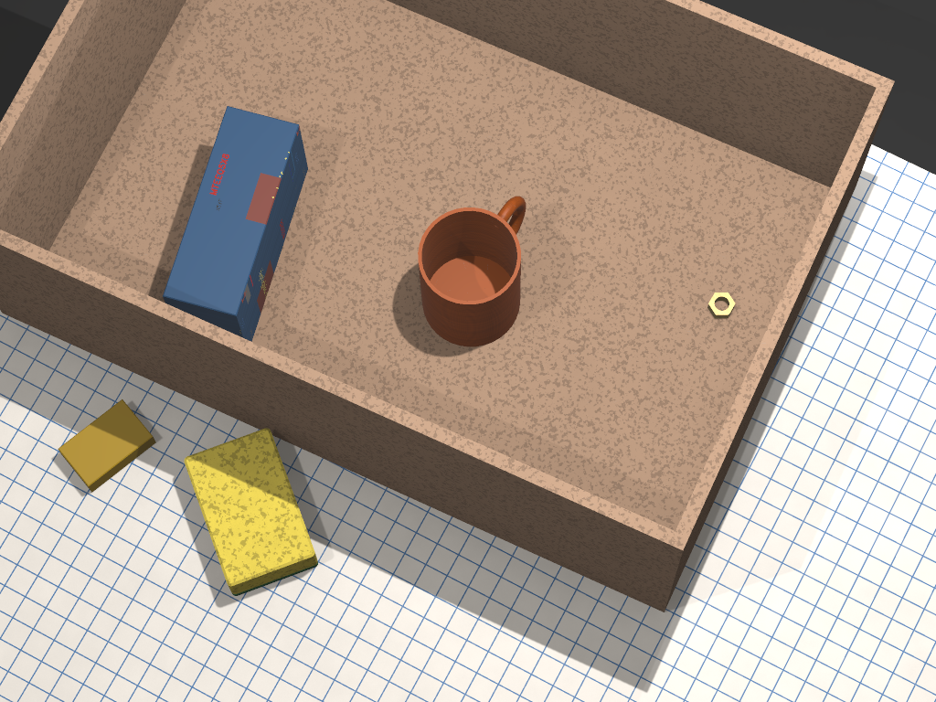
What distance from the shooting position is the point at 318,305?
2064 mm

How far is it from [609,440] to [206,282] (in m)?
0.35

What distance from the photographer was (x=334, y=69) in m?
2.13

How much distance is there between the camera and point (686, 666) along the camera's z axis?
197.2 cm

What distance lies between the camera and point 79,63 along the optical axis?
1960 mm

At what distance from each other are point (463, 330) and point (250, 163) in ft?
0.71

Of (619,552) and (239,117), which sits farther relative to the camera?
(239,117)

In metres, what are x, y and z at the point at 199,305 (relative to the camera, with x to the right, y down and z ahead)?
(-0.211, -0.036, 1.963)

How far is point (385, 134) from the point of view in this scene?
6.920 ft

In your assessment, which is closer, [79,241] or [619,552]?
[619,552]

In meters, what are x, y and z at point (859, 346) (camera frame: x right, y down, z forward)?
(0.322, -0.003, 2.050)

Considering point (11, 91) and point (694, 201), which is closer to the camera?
point (694, 201)

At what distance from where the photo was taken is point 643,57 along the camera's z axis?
2.02 m

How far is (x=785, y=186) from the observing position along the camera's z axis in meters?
2.09

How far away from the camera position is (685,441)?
202.5 centimetres

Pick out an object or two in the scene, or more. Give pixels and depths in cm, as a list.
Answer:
- nut [724,298]: 205.4 cm

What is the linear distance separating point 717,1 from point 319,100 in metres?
0.87

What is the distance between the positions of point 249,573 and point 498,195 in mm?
387
